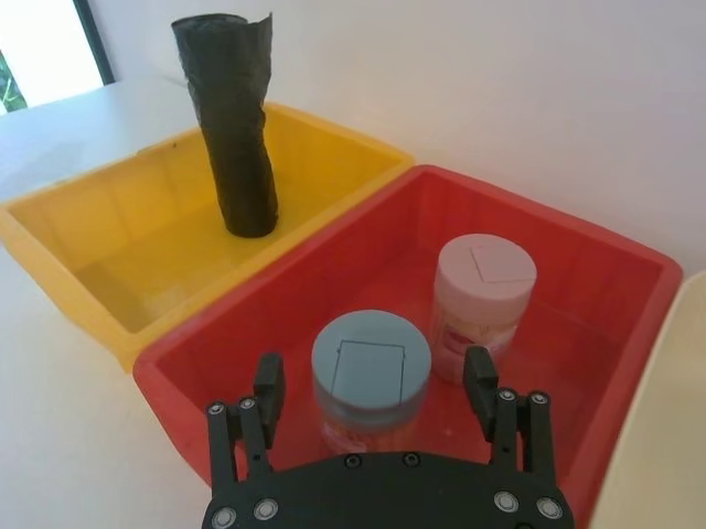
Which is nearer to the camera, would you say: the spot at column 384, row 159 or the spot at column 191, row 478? the spot at column 191, row 478
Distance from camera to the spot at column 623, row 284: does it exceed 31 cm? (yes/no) no
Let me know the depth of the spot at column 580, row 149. 28.2 cm
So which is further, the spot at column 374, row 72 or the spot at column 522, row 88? the spot at column 374, row 72
